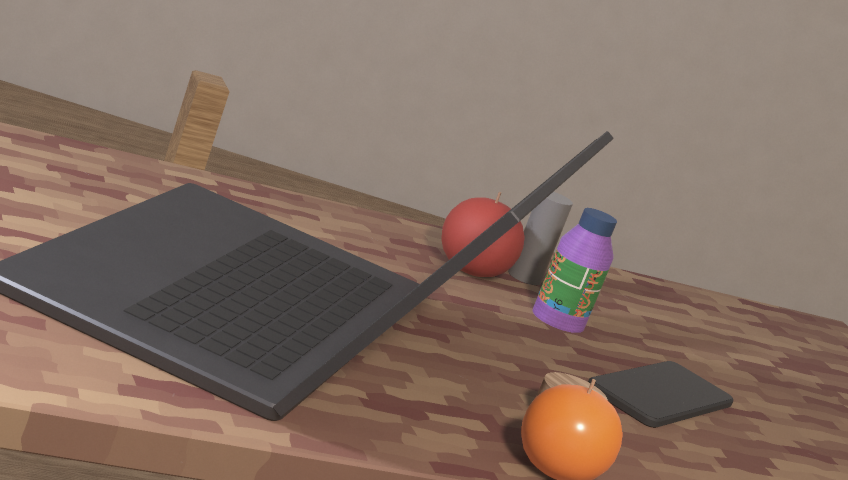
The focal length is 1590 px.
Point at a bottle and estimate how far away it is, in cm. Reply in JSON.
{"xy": [577, 273], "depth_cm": 134.3}
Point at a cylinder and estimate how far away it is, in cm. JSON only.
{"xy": [541, 238], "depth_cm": 142.9}
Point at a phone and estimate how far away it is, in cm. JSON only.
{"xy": [661, 393], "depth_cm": 127.3}
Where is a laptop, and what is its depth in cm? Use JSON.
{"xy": [231, 291], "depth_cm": 114.7}
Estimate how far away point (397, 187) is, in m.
4.552
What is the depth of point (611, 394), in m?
1.236
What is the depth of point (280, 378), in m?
1.040
